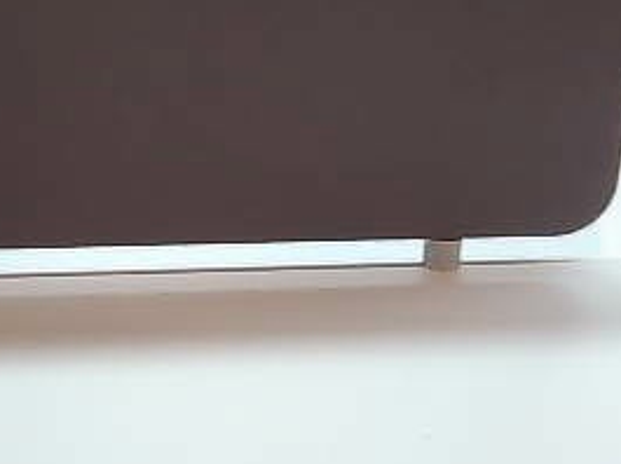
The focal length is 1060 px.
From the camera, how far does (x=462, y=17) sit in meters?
0.620

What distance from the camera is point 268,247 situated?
0.712 m

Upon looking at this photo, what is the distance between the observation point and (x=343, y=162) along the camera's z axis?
647mm

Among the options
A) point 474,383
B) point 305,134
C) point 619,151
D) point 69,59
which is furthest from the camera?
point 619,151

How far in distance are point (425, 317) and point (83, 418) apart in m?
0.219

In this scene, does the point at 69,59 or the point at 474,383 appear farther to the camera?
the point at 69,59

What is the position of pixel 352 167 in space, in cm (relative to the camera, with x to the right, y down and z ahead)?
(2.5, -3.9, 64.9)

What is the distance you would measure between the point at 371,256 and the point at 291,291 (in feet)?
0.270

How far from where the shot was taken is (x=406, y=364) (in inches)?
22.30

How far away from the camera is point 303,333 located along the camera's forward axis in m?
0.593

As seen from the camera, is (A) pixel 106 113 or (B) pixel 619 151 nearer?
(A) pixel 106 113

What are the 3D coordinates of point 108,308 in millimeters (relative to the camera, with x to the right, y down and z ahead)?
(-117, 44, 611)

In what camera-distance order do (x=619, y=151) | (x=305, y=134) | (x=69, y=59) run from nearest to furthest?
1. (x=69, y=59)
2. (x=305, y=134)
3. (x=619, y=151)

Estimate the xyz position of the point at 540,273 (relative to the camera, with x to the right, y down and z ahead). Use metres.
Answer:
(0.145, 0.026, 0.699)

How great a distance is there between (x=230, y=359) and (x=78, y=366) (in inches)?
3.15

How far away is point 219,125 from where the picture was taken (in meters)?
0.622

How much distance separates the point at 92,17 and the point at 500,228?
28.6 centimetres

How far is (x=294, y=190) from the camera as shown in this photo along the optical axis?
0.649 meters

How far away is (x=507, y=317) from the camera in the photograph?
2.063 feet

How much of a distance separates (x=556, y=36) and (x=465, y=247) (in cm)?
16.1

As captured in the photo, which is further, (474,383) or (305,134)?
(305,134)

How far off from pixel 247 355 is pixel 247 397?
0.145 ft

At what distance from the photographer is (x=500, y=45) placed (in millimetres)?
632
